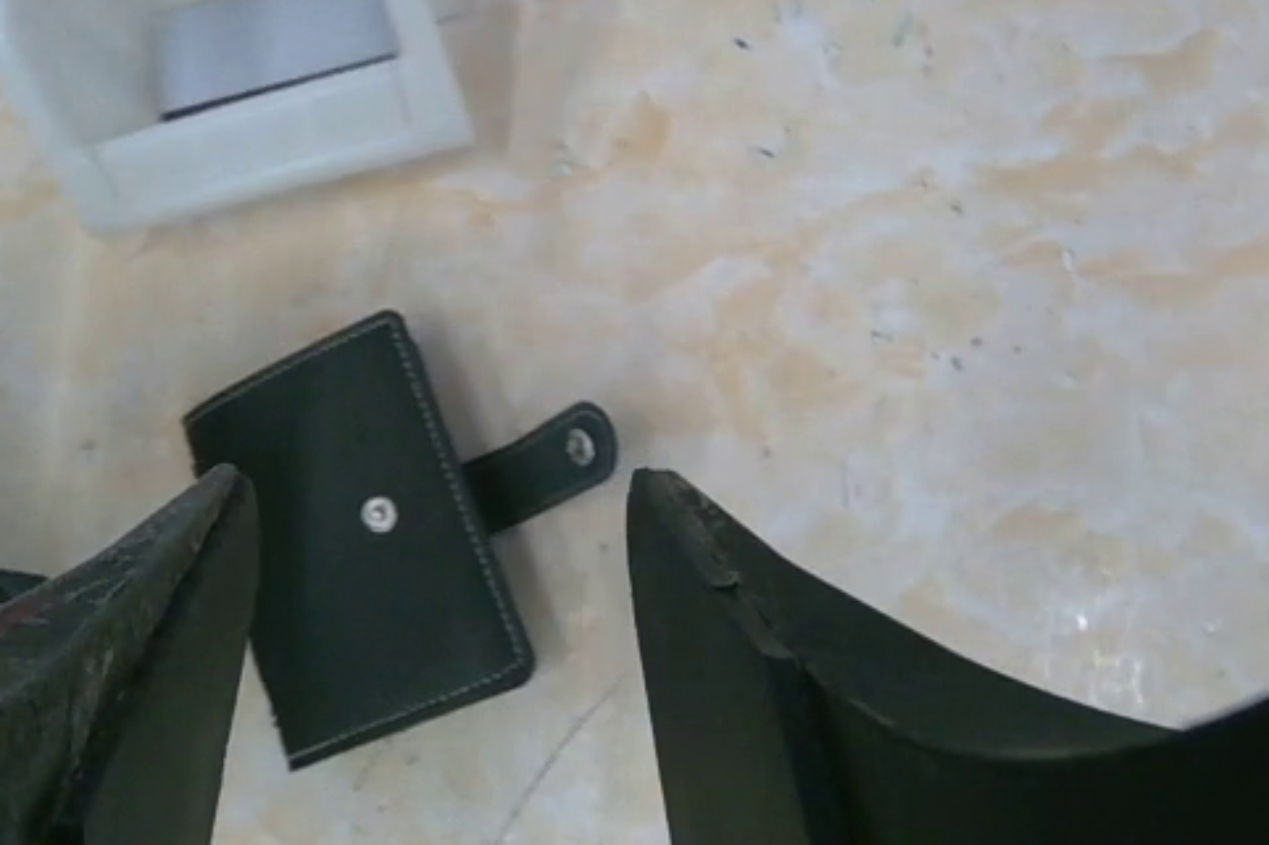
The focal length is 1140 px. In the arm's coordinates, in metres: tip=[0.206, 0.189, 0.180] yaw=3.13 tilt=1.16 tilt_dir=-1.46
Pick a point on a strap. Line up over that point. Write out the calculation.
Strap: at (548, 467)
Going straight down, the gripper lands at: (628, 569)
Offset right in the image ≈ -0.017 m
Offset up in the image ≈ 0.026 m
Image right, in the arm's axes = (cos(yaw), sin(yaw)) = (cos(3.13), sin(3.13)) = (-1.000, 0.012)
Image up, in the arm's axes = (-sin(yaw), cos(yaw)) = (-0.012, -1.000)
Move = offset right · image right + offset up · image up = -0.017 · (-1.000, 0.012) + 0.026 · (-0.012, -1.000) = (0.017, -0.026) m
Goal = tip + move = (0.206, 0.189) + (0.017, -0.026) = (0.223, 0.163) m
Length of the move = √(0.017² + (-0.026)²) = 0.031 m
Lined up to begin with (within 0.02 m)? 0.031 ≥ 0.02, so no
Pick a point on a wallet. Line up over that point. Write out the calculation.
Wallet: at (388, 625)
Going straight down, the gripper lands at: (628, 569)
Offset right in the image ≈ -0.059 m
Offset up in the image ≈ -0.015 m
Image right, in the arm's axes = (cos(yaw), sin(yaw)) = (cos(3.13), sin(3.13)) = (-1.000, 0.012)
Image up, in the arm's axes = (-sin(yaw), cos(yaw)) = (-0.012, -1.000)
Move = offset right · image right + offset up · image up = -0.059 · (-1.000, 0.012) + (-0.015) · (-0.012, -1.000) = (0.059, 0.014) m
Goal = tip + move = (0.206, 0.189) + (0.059, 0.014) = (0.265, 0.203) m
Length of the move = √(0.059² + 0.014²) = 0.061 m
Lined up to begin with (within 0.02 m)? 0.061 ≥ 0.02, so no
